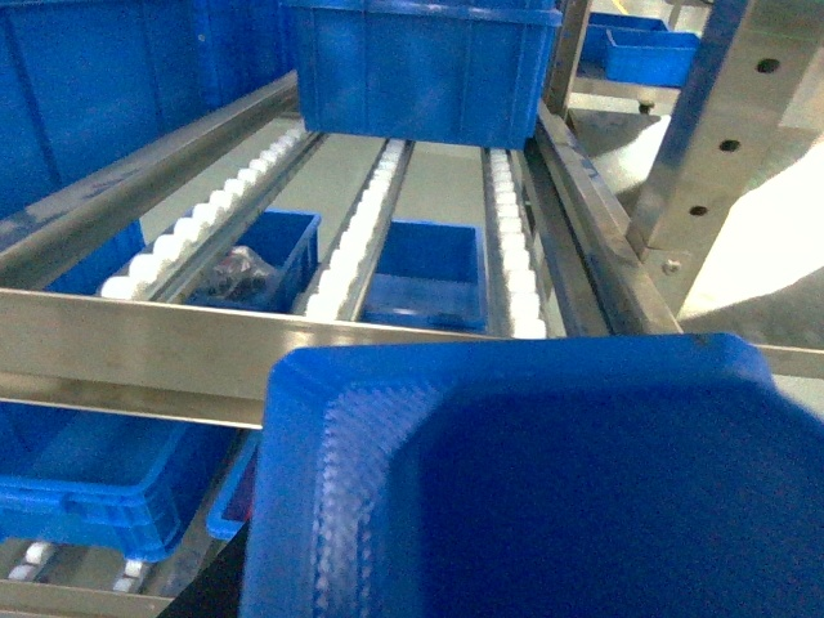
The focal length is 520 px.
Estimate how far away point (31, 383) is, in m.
0.361
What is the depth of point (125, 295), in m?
0.362
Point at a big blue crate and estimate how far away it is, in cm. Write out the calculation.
Location: (451, 71)
Opposite edges: (299, 74), (543, 74)
Apparent size = 543 - 299 = 244 px
Actual size ≈ 32.1 cm
Depth = focal length · actual size / apparent size = 520 · 32.1 / 244 = 68.4 cm
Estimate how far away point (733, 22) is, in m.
0.299
